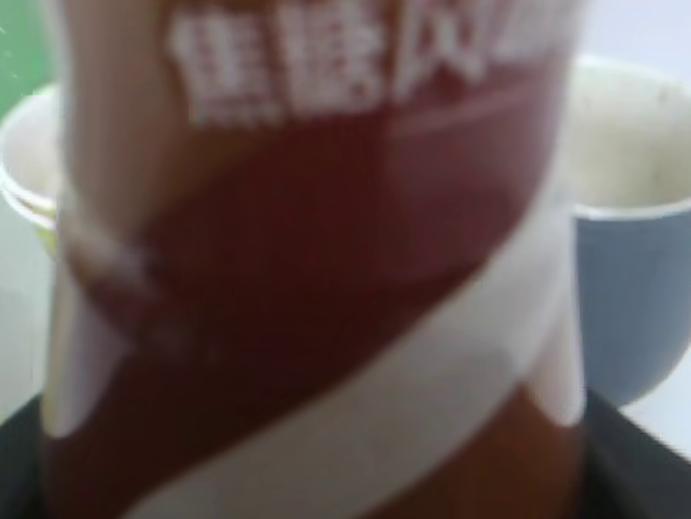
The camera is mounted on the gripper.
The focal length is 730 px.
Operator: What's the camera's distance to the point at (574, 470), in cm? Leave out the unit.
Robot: 8.0
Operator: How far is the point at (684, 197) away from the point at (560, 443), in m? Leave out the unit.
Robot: 0.135
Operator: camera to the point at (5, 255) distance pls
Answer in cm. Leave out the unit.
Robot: 27.1
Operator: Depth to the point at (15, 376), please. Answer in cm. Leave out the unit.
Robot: 22.8
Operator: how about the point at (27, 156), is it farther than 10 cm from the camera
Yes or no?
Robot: Yes
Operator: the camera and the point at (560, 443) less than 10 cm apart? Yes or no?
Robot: Yes
